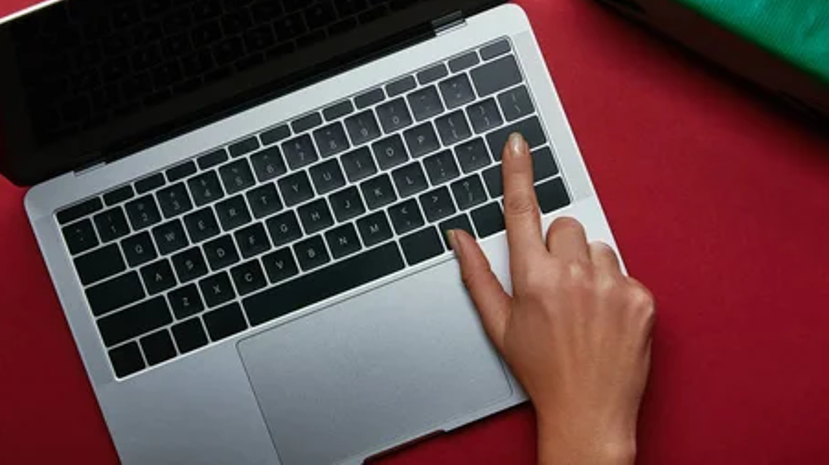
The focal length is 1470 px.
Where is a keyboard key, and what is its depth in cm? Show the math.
Pixel: (324, 283)
Endpoints: (247, 313), (397, 254)
Size in the image = sqrt((397 - 247)^2 + (313 - 254)^2) = 161 px
Physical size ≈ 9.0 cm
Depth = focal length * physical size / size in the image = 1470 * 9.0 / 161 = 82.2 cm
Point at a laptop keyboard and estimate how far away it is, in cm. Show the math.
Pixel: (304, 208)
Endpoints: (87, 296), (535, 113)
Size in the image = sqrt((535 - 87)^2 + (296 - 113)^2) = 484 px
Physical size ≈ 27.0 cm
Depth = focal length * physical size / size in the image = 1470 * 27.0 / 484 = 82.0 cm
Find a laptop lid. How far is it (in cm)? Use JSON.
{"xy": [225, 17], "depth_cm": 75.6}
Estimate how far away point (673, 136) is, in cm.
84.6
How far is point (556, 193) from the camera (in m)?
0.817
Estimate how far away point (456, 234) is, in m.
0.811
